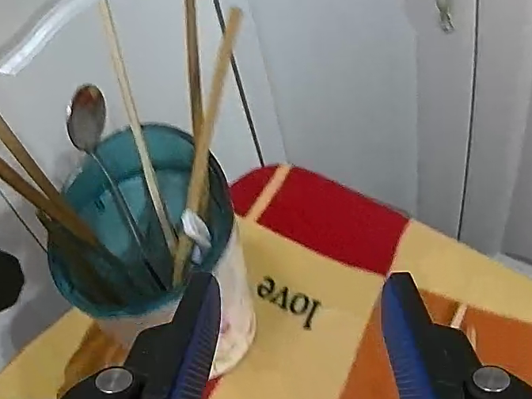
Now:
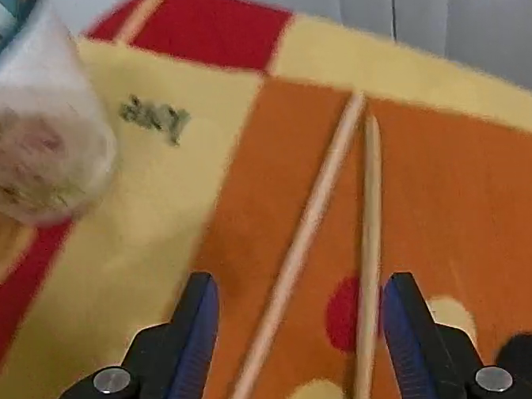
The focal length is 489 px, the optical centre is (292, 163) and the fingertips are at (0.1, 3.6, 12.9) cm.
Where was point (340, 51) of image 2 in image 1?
[447, 262]
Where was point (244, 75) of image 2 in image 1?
[368, 274]
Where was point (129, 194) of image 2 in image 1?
[265, 369]
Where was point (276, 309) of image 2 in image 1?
out of view
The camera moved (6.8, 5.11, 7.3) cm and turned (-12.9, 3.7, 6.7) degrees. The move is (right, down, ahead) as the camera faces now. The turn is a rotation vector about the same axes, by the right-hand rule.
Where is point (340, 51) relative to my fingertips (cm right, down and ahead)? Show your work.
Same point in image 1: (447, 262)
Lens distortion: too large to triangulate
Depth ≈ 29.9 cm
Right of the camera ≈ 3.0 cm
Down from the camera ≈ -7.1 cm
From the fingertips = (right, down, depth) − fingertips = (3.0, -7.1, 29.9) − (0.1, 3.6, 12.9) = (2.9, -10.7, 17.0) cm
Between the fingers? no
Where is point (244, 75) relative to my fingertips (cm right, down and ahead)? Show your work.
Same point in image 1: (368, 274)
Lens distortion: small
With the camera's turn undone = (368, 274) rotated by (12.9, -3.7, -6.7) degrees = (340, 154)
Disparity in x = 340 − 244 = 96 px
Pixels from centre = 340 − 292 = 48 px
Depth = (focal length × move right − pixels from centre × move ahead) / disparity = (489 × 6.8 − 48 × 7.3) / 96 = (3325.2 − 350.4) / 96 = 2974.8 / 96 = 31.0 cm
Right of the camera = (x − centre x) × depth / focal length = (244 − 292) × 31.0 / 489 = -3.0 cm
Down from the camera = (y − centre y) × depth / focal length = (75 − 163) × 31.0 / 489 = -5.6 cm
From the fingertips = (right, down, depth) − fingertips = (-3.0, -5.6, 31.0) − (0.1, 3.6, 12.9) = (-3.1, -9.2, 18.1) cm
Between the fingers? no
